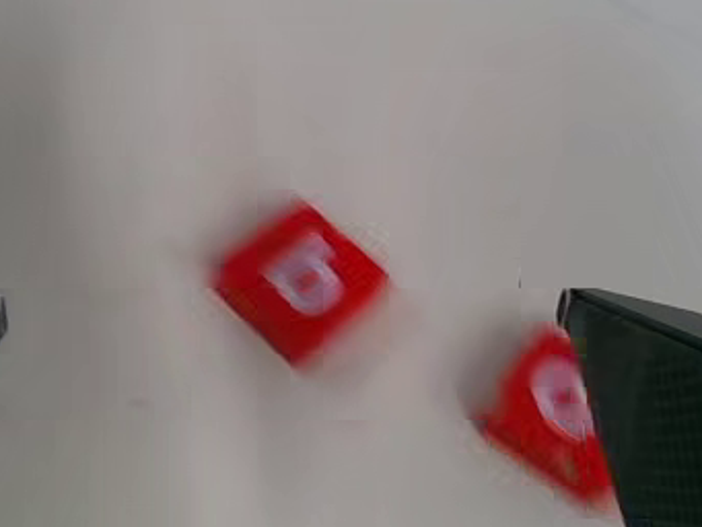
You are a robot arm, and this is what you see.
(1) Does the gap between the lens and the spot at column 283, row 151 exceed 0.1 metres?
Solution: Yep
